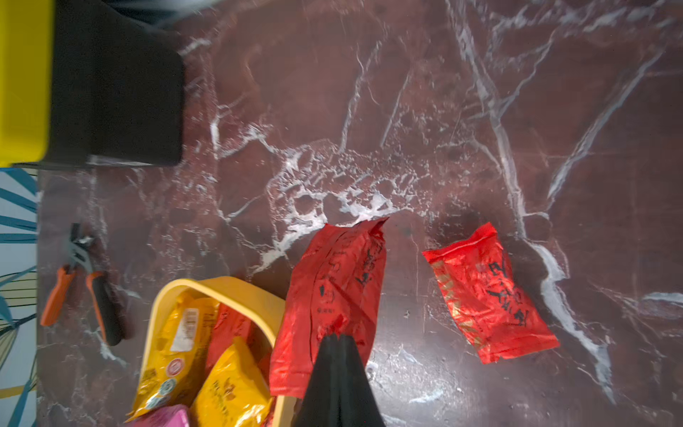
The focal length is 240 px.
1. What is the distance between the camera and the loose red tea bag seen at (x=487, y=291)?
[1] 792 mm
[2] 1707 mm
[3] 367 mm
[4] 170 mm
[4]
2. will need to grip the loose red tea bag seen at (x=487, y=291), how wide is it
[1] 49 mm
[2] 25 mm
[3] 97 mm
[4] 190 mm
[1]
